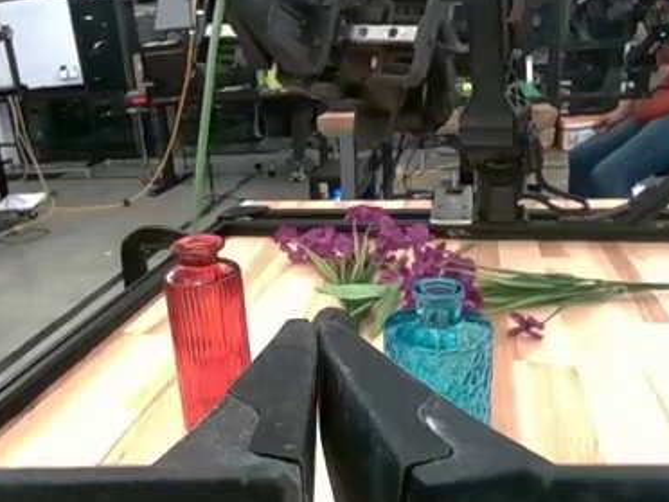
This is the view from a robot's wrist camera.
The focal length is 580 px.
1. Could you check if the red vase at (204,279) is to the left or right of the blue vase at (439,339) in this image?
left
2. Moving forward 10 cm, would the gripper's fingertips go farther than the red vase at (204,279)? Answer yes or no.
no
